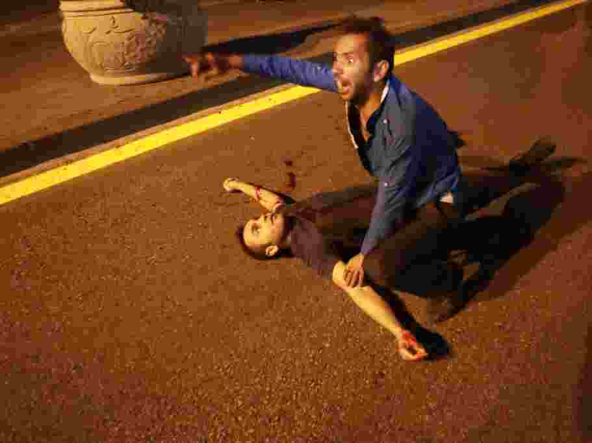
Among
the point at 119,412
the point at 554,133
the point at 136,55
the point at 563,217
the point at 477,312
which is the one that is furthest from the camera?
the point at 136,55

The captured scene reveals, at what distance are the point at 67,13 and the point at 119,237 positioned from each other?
265 centimetres

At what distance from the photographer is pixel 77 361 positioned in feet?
5.73

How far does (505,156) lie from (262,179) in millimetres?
1670

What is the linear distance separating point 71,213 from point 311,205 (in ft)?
4.70

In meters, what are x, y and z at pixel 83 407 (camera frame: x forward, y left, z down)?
(1.58, 0.78, 0.69)

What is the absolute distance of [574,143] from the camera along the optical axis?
301 cm

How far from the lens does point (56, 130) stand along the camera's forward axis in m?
3.24

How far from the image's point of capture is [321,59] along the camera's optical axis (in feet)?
15.2

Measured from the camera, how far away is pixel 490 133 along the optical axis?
3.22 metres

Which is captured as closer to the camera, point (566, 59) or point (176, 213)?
point (176, 213)

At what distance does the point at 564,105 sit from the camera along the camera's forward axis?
3.57 m

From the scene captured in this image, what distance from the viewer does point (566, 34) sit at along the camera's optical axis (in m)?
5.44

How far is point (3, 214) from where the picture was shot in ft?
8.44

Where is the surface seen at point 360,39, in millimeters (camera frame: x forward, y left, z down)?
(1627, -248, -695)

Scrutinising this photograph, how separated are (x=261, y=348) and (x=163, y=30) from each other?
10.9ft

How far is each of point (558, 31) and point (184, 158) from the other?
5.37 m

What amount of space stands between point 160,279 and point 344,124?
2043 mm

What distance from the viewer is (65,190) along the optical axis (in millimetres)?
2762

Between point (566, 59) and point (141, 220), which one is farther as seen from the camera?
point (566, 59)

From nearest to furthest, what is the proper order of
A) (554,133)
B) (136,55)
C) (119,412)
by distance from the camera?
(119,412) → (554,133) → (136,55)

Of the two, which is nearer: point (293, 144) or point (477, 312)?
point (477, 312)

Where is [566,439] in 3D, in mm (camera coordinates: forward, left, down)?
(1373, -875, 707)
